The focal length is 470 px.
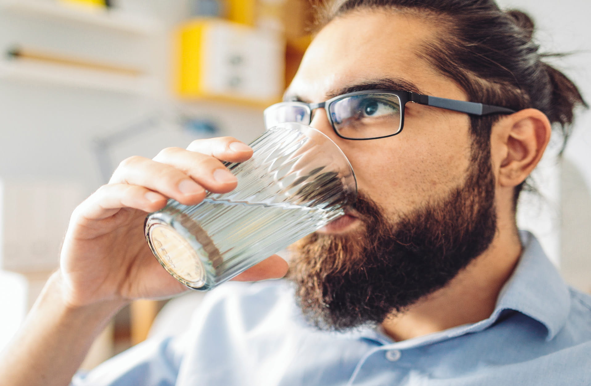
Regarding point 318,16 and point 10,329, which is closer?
point 318,16

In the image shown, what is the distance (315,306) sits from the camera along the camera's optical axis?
2.83ft

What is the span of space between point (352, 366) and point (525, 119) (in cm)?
57

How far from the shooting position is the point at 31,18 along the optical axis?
7.14ft

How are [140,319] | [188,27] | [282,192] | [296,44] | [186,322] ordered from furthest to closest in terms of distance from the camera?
[296,44] > [188,27] > [140,319] > [186,322] > [282,192]

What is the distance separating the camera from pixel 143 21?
243cm

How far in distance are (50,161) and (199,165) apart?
208cm

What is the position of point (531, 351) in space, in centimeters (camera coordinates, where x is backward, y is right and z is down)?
(-75, 38, 26)

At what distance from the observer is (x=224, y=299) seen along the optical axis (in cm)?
113

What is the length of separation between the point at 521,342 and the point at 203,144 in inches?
23.8

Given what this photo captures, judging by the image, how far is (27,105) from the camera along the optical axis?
2.20 metres

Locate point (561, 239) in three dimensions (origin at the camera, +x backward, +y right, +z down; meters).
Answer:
(-1.30, 0.74, 0.13)

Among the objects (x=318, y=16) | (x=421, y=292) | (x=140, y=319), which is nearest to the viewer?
(x=421, y=292)

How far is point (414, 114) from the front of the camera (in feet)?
2.65

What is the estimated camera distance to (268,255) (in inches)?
23.7

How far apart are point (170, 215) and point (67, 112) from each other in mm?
2123

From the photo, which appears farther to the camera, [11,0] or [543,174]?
[11,0]

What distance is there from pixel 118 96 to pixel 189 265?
7.29 ft

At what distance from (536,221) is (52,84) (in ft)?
7.16

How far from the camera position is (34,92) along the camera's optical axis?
2.22 meters

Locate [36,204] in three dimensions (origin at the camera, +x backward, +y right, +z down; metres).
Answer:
(-1.80, -1.00, 0.04)

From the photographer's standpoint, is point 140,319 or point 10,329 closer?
point 10,329

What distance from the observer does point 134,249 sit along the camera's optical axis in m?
0.85
